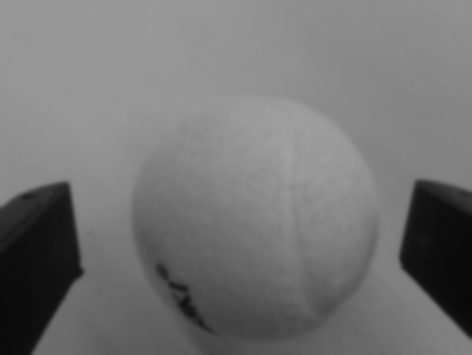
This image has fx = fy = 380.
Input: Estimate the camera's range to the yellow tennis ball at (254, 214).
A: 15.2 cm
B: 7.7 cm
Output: B: 7.7 cm
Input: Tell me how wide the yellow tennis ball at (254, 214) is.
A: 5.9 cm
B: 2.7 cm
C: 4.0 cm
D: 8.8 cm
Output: A: 5.9 cm
